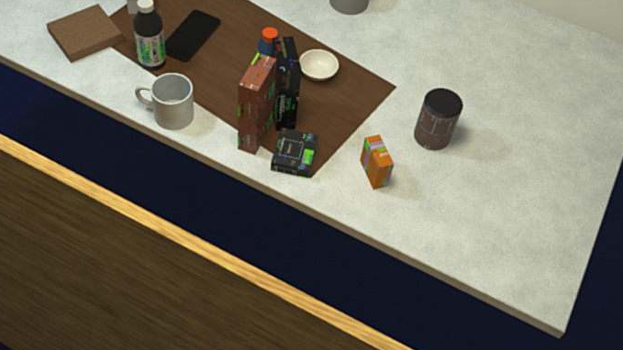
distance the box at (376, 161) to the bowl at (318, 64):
0.32 meters.
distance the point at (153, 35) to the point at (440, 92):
0.57 meters.
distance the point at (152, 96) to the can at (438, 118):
0.54 meters.
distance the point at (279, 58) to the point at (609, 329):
1.48 meters.
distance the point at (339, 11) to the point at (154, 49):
0.44 meters.
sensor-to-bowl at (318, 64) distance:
1.55 meters.
